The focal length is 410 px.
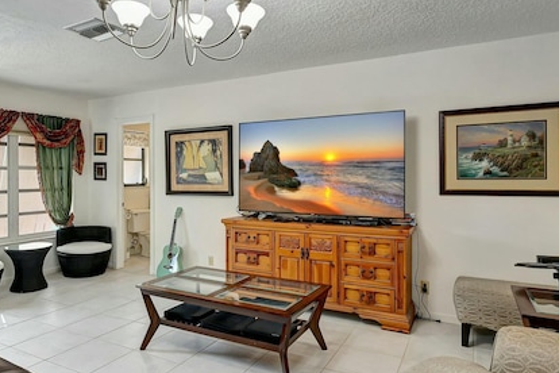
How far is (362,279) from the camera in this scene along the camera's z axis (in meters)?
3.65

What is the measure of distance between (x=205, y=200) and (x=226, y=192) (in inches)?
12.9

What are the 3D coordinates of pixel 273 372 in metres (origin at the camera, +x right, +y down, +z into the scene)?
(-0.05, 1.24, 2.73)

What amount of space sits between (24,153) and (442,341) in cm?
506

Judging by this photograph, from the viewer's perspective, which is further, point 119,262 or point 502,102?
point 119,262

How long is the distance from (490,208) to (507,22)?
1.45 m

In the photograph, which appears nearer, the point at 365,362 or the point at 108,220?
the point at 365,362

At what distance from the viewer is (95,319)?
11.6 ft

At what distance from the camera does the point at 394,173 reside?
12.3 ft

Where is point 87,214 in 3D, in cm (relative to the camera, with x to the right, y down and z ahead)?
(-286, 41, 571)

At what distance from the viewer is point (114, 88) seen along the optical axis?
493 centimetres

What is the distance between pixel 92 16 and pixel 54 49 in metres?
0.92

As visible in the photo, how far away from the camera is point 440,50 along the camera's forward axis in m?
3.77

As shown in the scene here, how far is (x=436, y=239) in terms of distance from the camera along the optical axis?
3833 mm

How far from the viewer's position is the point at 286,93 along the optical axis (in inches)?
173

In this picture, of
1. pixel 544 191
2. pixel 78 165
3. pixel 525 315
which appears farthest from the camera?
pixel 78 165

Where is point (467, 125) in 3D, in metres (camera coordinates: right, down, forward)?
(1.56, -0.52, 3.67)

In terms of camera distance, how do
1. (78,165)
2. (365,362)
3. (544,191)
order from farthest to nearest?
(78,165)
(544,191)
(365,362)

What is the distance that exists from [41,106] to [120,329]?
10.8 ft

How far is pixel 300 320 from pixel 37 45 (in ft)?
10.0

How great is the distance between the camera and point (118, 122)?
545cm

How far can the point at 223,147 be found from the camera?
15.4 ft

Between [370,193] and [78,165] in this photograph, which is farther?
[78,165]
